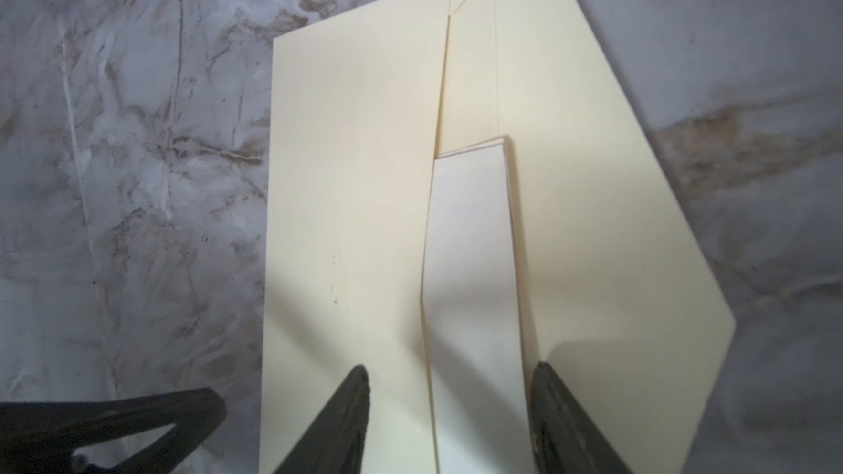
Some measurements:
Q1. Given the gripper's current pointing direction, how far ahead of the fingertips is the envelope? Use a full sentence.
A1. For the fingertips to be even with the envelope, the arm must advance 0.062m.

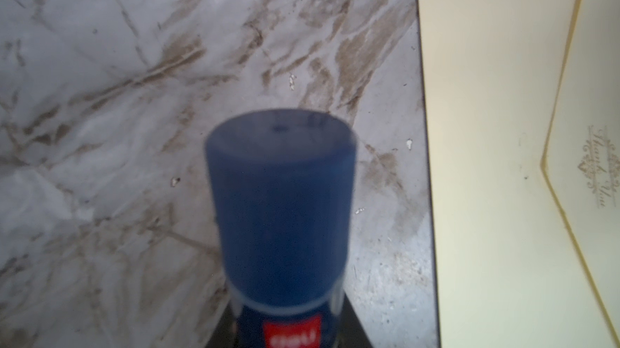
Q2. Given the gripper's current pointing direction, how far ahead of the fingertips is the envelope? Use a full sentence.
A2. For the fingertips to be even with the envelope, the arm must advance 0.066m.

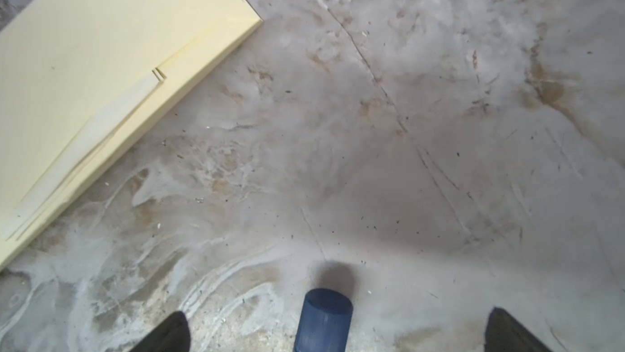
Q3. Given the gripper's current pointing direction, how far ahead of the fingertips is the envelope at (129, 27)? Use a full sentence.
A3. For the fingertips to be even with the envelope, the arm must advance 0.137m.

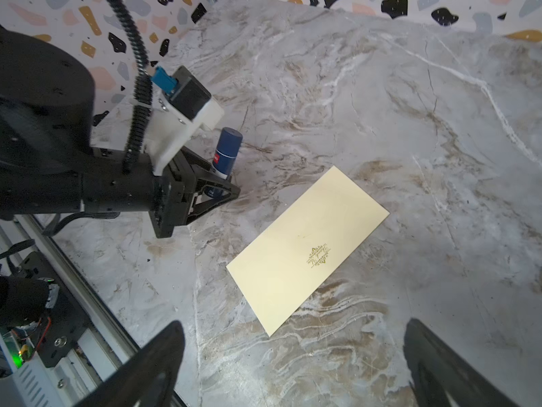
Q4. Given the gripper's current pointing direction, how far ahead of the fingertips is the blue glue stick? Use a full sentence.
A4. For the fingertips to be even with the blue glue stick, the arm must advance 0.208m.

